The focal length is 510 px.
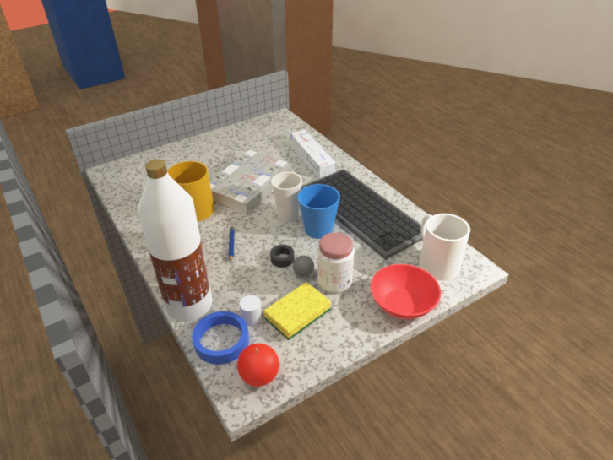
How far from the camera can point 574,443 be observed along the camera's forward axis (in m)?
1.50

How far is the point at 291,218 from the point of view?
1127 millimetres

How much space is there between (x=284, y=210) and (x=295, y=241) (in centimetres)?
7.6

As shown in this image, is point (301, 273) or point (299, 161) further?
point (299, 161)

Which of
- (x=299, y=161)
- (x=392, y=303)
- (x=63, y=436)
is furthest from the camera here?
(x=63, y=436)

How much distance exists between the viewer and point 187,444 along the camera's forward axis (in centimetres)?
150.6

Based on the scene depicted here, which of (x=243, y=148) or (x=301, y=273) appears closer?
(x=301, y=273)

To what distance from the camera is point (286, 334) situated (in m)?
0.88

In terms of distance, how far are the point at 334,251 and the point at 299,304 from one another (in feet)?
0.38

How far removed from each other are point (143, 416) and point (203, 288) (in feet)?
2.92

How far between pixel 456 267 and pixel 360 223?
0.23 meters

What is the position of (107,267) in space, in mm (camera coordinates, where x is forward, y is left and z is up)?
(2081, 821, -157)

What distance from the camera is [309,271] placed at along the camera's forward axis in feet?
3.23

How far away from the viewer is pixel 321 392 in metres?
1.63

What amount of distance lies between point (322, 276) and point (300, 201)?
178 millimetres

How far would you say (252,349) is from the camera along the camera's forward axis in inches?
31.53

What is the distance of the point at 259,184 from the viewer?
1194 mm

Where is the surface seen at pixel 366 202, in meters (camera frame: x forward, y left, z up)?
(1.159, -0.138, 0.062)

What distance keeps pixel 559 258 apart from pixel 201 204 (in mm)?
1612

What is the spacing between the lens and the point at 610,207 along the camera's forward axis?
7.712 ft

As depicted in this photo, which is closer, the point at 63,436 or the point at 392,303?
the point at 392,303

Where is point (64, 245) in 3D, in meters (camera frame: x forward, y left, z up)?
(2.192, 1.052, -0.066)

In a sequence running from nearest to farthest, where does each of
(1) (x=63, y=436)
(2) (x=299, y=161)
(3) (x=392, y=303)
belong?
(3) (x=392, y=303)
(2) (x=299, y=161)
(1) (x=63, y=436)
